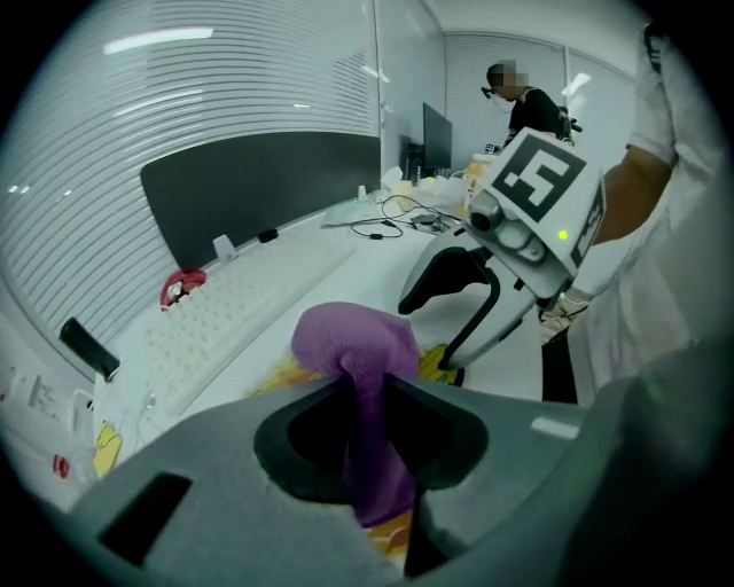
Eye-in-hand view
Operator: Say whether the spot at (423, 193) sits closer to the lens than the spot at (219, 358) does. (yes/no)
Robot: No
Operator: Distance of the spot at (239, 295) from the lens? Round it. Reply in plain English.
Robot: The range from the camera to the spot at (239, 295) is 8 inches.
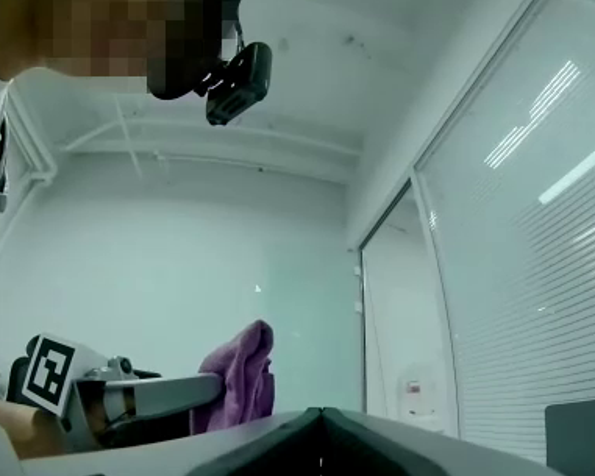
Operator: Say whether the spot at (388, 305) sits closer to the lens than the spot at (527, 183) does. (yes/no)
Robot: No
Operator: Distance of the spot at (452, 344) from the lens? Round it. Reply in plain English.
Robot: The range from the camera to the spot at (452, 344) is 31 inches.
